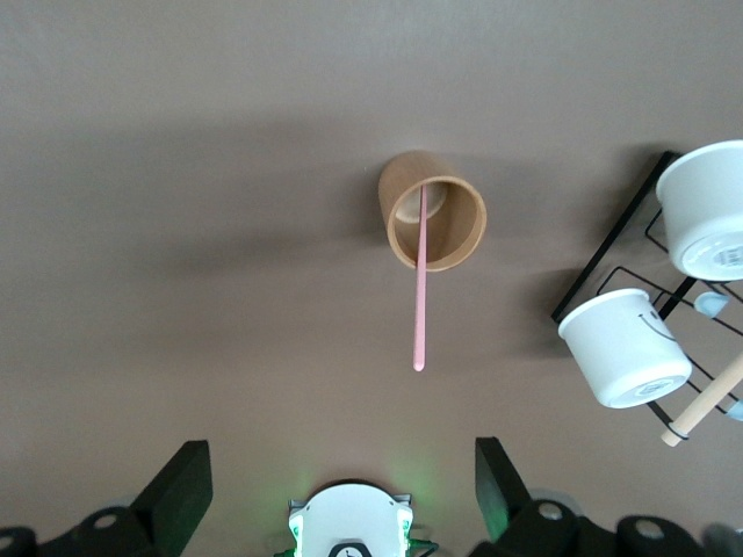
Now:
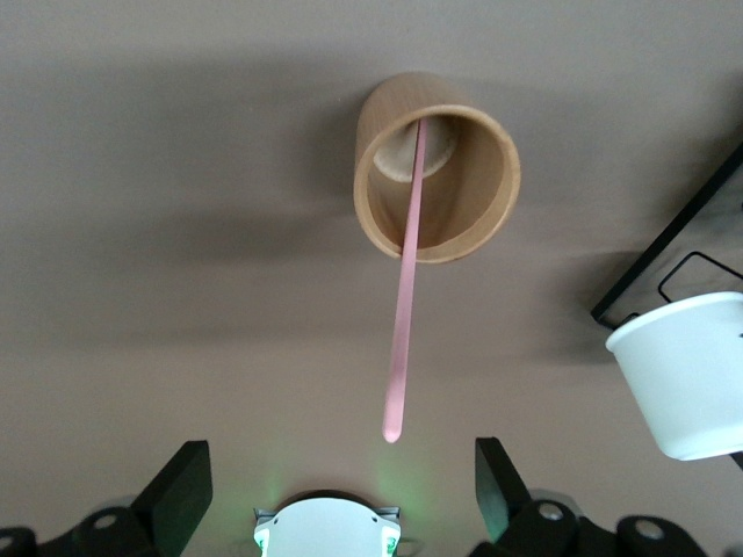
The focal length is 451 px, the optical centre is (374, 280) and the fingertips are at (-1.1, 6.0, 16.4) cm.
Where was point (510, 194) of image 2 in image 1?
[481, 227]
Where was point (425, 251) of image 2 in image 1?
[430, 264]
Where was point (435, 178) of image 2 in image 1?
[433, 219]
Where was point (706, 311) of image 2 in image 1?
[620, 301]
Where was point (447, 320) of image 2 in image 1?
[444, 325]
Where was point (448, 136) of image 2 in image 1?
[440, 191]
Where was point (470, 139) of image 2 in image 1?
[455, 194]
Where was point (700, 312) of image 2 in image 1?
[616, 302]
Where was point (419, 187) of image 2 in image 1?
[424, 224]
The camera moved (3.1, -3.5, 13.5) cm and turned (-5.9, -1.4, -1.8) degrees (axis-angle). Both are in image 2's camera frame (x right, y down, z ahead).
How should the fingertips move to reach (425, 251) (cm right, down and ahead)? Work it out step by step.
Match in image 1: (430, 264)
Lens distortion: small
Without the rotation = (430, 264) rotated by (5.9, 1.4, 1.8) degrees = (443, 219)
Disparity in y = 219 − 251 = -32 px
Pixels from centre = 219 − 280 = -61 px
Depth = (focal length × move down − pixels from centre × move ahead) / disparity = (451 × (-3.5) − (-61) × 13.5) / (-32) = (-1578.5 − (-823.5)) / (-32) = -755 / (-32) = 23.6 cm
Right of the camera = (x − centre x) × depth / focal length = (425 − 374) × 23.6 / 451 = 2.7 cm
Down from the camera = (y − centre y) × depth / focal length = (251 − 280) × 23.6 / 451 = -1.5 cm
From the fingertips = (right, down, depth) − fingertips = (2.7, -1.5, 23.6) − (-1.1, 6.0, 16.4) = (3.8, -7.5, 7.2) cm
Between the fingers? no
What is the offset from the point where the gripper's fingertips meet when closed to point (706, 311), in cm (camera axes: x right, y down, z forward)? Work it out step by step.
Match in image 1: (620, 301)
Lens distortion: small
Without the rotation = (620, 301) rotated by (5.9, 1.4, 1.8) degrees = (634, 262)
Disparity in x = 634 − 706 = -72 px
Pixels from centre = 634 − 374 = 260 px
Depth = (focal length × move right − pixels from centre × move ahead) / disparity = (451 × 3.1 − 260 × 13.5) / (-72) = (1398.1 − 3510) / (-72) = -2111.9 / (-72) = 29.3 cm
Right of the camera ≈ 21.9 cm
Down from the camera ≈ 2.1 cm
From the fingertips = (right, down, depth) − fingertips = (21.9, 2.1, 29.3) − (-1.1, 6.0, 16.4) = (23.0, -3.9, 12.9) cm
Between the fingers? no
